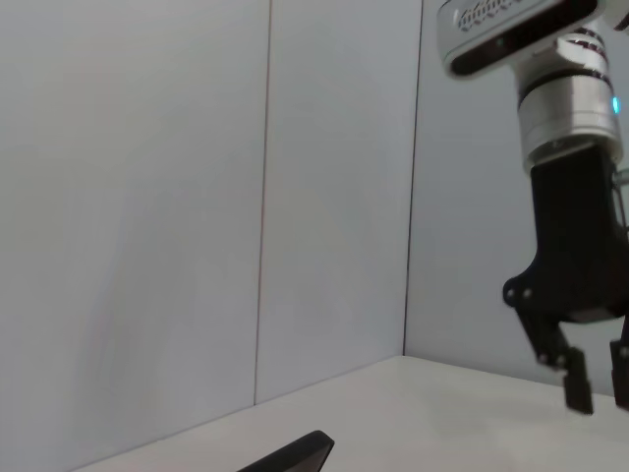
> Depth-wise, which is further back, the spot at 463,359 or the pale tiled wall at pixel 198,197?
spot at 463,359
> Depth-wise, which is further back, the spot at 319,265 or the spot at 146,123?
spot at 319,265
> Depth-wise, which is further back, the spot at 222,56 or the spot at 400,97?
spot at 400,97
